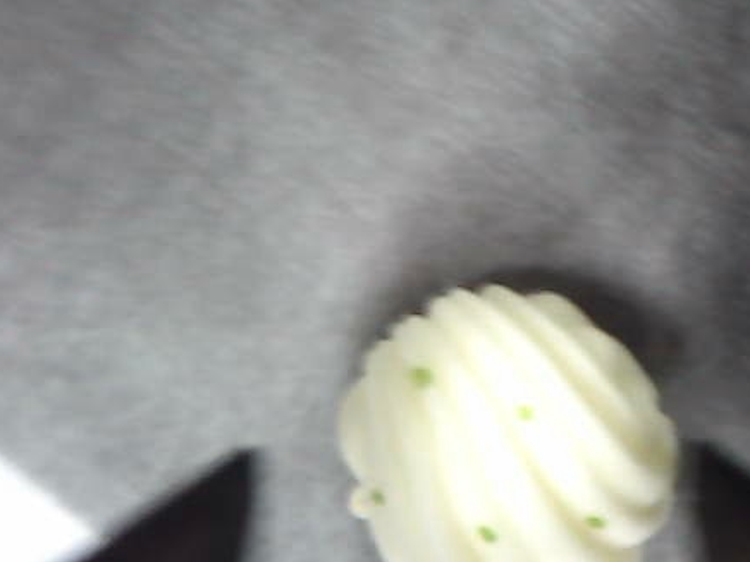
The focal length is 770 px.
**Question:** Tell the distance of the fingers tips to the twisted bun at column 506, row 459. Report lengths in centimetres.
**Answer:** roughly 1.1cm

